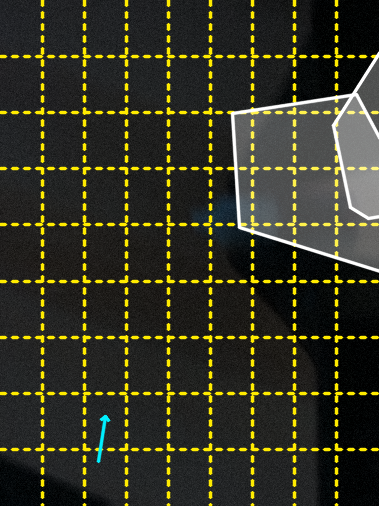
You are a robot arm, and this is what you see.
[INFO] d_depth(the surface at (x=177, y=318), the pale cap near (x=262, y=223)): 2 cm
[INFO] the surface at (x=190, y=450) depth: 12 cm
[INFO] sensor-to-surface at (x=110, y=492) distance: 12 cm
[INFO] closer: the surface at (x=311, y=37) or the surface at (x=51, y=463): the surface at (x=311, y=37)
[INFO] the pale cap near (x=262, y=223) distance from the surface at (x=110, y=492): 11 cm
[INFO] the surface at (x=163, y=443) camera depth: 12 cm
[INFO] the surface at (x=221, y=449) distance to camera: 12 cm
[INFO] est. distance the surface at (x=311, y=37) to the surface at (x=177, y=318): 9 cm
